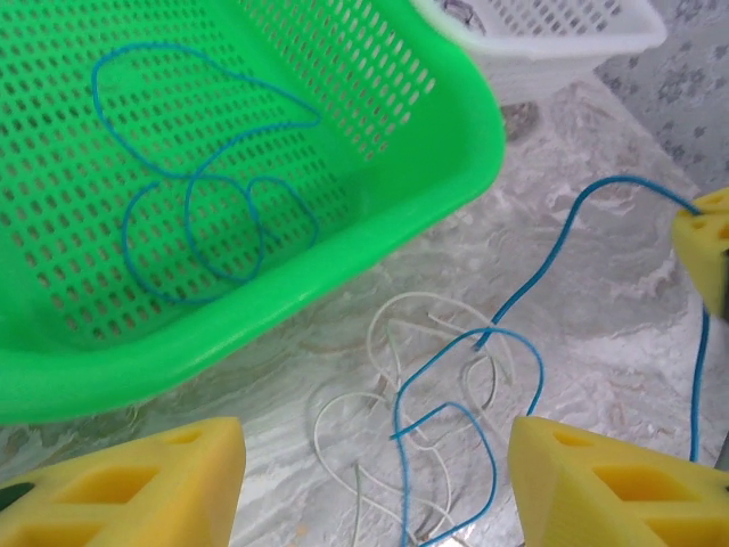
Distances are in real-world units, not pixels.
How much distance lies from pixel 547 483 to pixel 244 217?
0.698 feet

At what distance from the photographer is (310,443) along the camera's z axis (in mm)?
217

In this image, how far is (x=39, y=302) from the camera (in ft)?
0.632

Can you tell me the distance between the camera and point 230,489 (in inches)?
3.38

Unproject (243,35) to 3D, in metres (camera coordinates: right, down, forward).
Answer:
(-0.088, -0.164, 0.306)

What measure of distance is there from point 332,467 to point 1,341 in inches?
5.71

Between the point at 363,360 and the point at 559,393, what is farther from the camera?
the point at 559,393

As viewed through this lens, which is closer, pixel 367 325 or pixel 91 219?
pixel 91 219

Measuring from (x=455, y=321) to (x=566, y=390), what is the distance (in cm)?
9.0

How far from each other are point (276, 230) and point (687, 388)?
33.1 cm

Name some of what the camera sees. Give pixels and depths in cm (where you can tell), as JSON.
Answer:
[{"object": "pale cable", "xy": [329, 402]}, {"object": "green basket", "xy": [325, 264], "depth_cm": 15.0}, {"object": "blue cable", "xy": [518, 296]}]

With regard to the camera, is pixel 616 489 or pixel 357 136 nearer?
pixel 616 489

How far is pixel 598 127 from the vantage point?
464 millimetres

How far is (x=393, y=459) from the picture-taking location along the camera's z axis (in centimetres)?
22.9

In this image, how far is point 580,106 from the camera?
46.7cm

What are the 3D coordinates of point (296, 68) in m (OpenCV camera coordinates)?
(-0.049, -0.137, 0.297)

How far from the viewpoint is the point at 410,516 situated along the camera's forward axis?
0.721 feet

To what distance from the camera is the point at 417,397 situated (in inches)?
9.84
